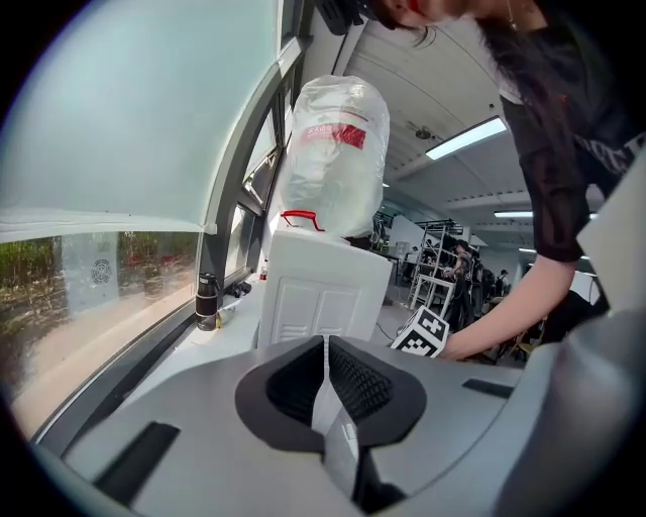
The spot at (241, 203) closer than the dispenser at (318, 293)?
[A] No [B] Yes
[A]
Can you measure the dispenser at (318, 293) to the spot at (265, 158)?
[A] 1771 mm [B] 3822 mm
[A]
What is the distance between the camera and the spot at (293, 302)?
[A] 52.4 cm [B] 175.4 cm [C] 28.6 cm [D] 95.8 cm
[C]
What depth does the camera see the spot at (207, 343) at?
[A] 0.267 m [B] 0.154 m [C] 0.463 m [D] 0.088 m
[C]
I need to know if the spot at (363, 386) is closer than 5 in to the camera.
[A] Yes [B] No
[A]
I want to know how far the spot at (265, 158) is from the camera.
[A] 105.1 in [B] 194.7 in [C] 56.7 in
[C]
